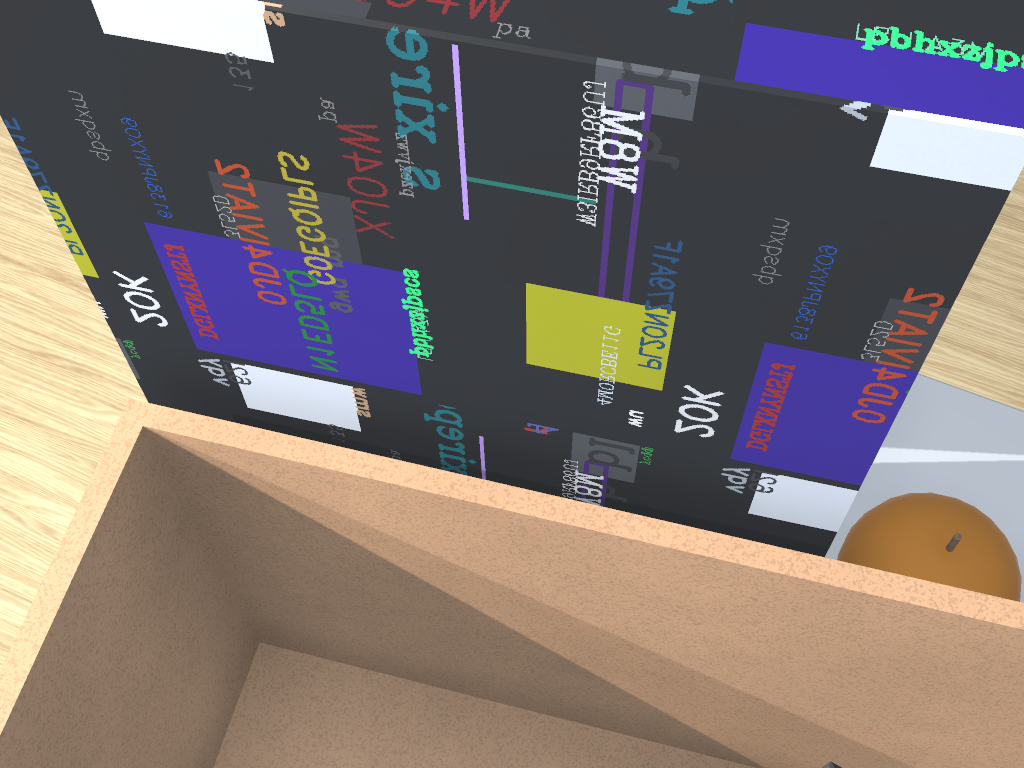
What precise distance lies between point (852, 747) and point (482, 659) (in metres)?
0.121

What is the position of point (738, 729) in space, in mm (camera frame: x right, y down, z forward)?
(74, 113, 417)

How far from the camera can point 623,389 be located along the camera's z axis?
29.2cm

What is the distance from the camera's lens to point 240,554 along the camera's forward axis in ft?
1.299

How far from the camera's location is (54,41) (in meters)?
0.235

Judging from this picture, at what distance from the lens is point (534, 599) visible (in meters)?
0.364

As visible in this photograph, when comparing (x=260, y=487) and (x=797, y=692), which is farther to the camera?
(x=797, y=692)

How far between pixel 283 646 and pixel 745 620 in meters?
0.200

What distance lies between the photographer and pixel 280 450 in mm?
326

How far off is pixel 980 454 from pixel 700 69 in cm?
35.5

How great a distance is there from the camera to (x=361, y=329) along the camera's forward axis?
0.297m

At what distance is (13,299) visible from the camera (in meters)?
1.529

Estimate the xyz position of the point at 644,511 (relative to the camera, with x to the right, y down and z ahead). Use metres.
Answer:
(0.036, 0.034, 0.343)

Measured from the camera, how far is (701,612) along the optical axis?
34.1 centimetres

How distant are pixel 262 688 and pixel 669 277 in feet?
0.916

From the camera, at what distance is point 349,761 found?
1.480 feet

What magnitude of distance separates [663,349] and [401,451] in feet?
0.328

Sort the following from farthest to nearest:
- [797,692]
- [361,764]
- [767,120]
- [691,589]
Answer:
[361,764]
[797,692]
[691,589]
[767,120]

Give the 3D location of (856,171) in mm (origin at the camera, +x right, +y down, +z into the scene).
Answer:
(58, -36, 214)

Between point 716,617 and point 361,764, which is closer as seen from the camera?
point 716,617

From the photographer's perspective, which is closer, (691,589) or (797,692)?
(691,589)

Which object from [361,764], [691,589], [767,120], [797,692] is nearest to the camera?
[767,120]

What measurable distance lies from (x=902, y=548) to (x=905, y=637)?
4.65 inches
